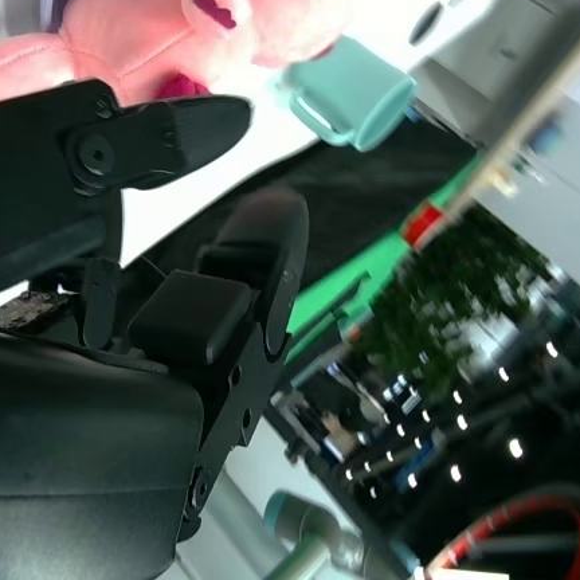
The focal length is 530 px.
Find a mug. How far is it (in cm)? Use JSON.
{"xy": [352, 97], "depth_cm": 45.6}
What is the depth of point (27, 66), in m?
0.230
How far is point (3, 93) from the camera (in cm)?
23.0
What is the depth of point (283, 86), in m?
0.498
